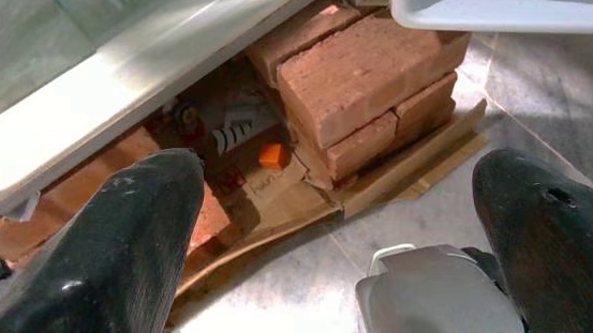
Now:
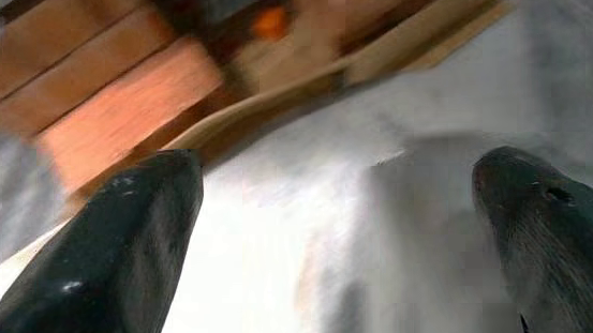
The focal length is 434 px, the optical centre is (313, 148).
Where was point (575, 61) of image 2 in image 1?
hidden
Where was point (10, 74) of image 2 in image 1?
[43, 228]
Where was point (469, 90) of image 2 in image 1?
[449, 220]
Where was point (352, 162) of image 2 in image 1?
[347, 289]
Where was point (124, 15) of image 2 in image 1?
hidden
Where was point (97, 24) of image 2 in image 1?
hidden
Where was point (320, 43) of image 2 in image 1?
[316, 177]
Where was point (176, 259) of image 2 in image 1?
on the gripper
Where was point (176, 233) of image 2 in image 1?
on the gripper
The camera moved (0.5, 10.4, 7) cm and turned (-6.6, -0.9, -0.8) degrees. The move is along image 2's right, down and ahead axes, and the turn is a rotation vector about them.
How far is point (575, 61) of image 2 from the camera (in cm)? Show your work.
Match in image 1: hidden, so can't triangulate
Depth by eye ≈ 52.6 cm
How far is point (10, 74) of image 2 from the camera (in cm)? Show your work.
Match in image 1: (43, 228)
Lens distortion: small
With the camera's turn undone = (43, 228) rotated by (6.6, 0.9, 0.8) degrees = (55, 173)
Shift in y = 173 − 74 = 99 px
Pixels from centre = 173 − 148 = 25 px
Depth = (focal length × move down − pixels from centre × move ahead) / shift = (434 × 10.4 − 25 × 7) / 99 = (4513.6 − 175) / 99 = 4338.6 / 99 = 43.8 cm
